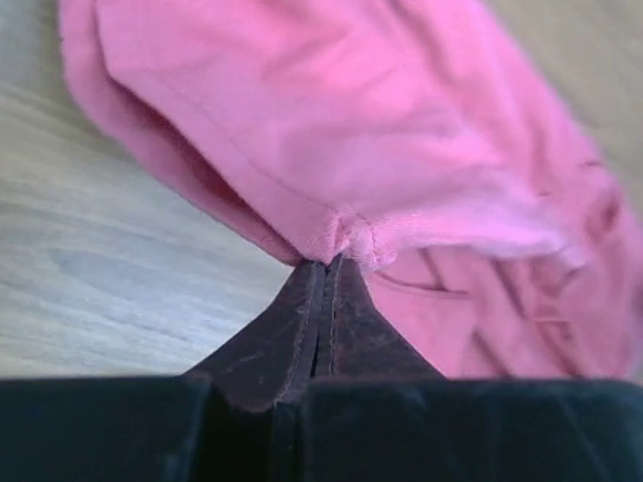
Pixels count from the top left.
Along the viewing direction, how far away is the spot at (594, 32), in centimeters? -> ~39.6 centimeters
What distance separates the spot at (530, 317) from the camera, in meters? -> ~0.389 meters
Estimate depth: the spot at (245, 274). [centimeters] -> ~29.4 centimeters
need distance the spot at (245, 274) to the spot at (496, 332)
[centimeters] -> ~17.0 centimeters
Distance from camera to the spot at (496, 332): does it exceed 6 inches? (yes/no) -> yes
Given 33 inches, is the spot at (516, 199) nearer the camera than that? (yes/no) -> yes
